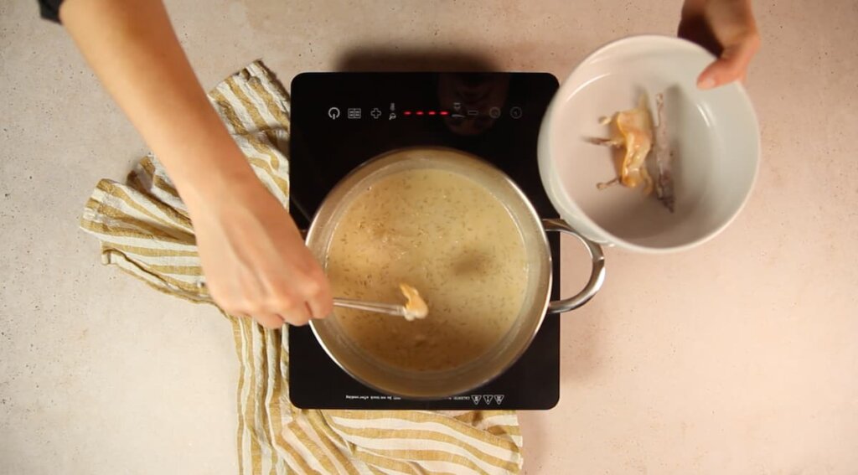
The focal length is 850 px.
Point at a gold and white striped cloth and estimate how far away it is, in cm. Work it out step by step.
Location: (262, 353)
Endpoints: (146, 157), (403, 470)
Span in the image = √((403 - 146)² + (470 - 157)²) = 405 px
Actual span ≈ 42.1 cm
Distance from the camera = focal length × actual span / span in the image = 850 × 42.1 / 405 = 88.4 cm
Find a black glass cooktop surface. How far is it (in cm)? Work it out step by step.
Location: (412, 121)
Endpoints: (409, 73), (435, 407)
Span in the image = √((435 - 409)² + (407 - 73)²) = 335 px
Actual span ≈ 34.1 cm
Distance from the camera = focal length × actual span / span in the image = 850 × 34.1 / 335 = 86.5 cm
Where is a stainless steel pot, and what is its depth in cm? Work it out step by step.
Location: (533, 289)
Endpoints: (312, 322), (602, 255)
Span in the image = √((602 - 312)² + (322 - 255)²) = 298 px
Actual span ≈ 28.2 cm
Distance from the camera = focal length × actual span / span in the image = 850 × 28.2 / 298 = 80.4 cm
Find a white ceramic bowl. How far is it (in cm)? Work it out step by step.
Location: (691, 139)
Endpoints: (544, 118), (755, 175)
Span in the image = √((755 - 544)² + (175 - 118)²) = 219 px
Actual span ≈ 19.5 cm
Distance from the camera = focal length × actual span / span in the image = 850 × 19.5 / 219 = 75.7 cm
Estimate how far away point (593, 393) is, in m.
0.919
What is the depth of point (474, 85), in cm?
87.1
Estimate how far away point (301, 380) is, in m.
0.866
